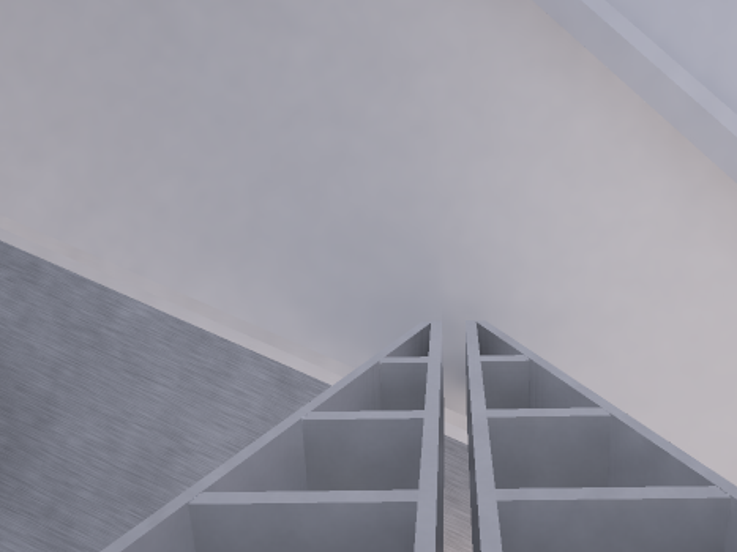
(1) Which of the spot at (x=180, y=432) and the spot at (x=37, y=216) is the camera farther from?
Solution: the spot at (x=180, y=432)
(2) 100 millimeters — is the spot at (x=609, y=95) closer than that to the camera? Reply YES or NO.
Solution: NO
(3) Camera-to-spot at (x=578, y=78) range?
Solution: ~142 millimeters
(4) In this picture, how far from the camera is the spot at (x=13, y=322)?
Solution: ~1034 millimeters
(5) In this picture, how far from the camera is the spot at (x=131, y=188)?
Solution: ~141 millimeters
(6) What's the range from the camera to the spot at (x=125, y=93)?
Solution: ~147 millimeters
(7) What's the length of the vector from the spot at (x=609, y=95) to the spot at (x=13, y=322)?
Solution: ~1040 millimeters
